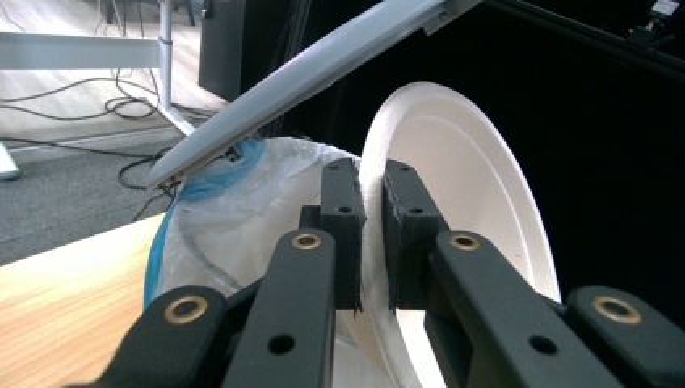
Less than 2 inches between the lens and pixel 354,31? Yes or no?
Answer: No
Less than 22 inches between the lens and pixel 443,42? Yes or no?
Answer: No
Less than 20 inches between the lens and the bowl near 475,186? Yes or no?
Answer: Yes
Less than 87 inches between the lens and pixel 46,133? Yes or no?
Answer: Yes
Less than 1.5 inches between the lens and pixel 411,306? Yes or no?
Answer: No
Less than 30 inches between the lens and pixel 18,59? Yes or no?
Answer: No
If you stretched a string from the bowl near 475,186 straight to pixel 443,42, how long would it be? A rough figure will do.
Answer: Around 41 inches
